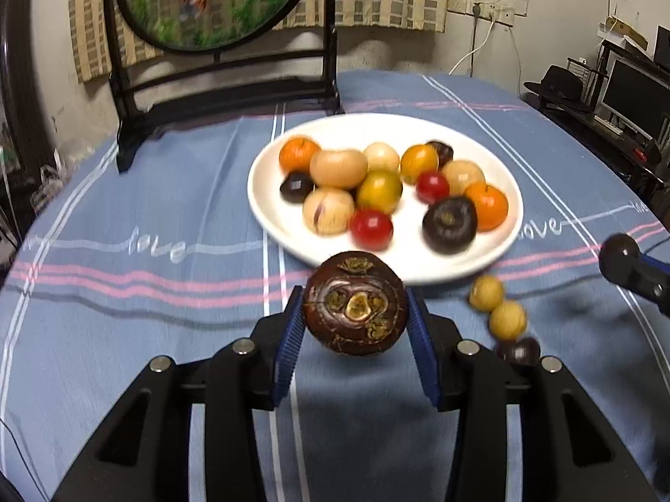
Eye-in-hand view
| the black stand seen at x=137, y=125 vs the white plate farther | black stand |
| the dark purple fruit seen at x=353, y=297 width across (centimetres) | 4.0 |
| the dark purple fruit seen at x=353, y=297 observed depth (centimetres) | 10.5 |
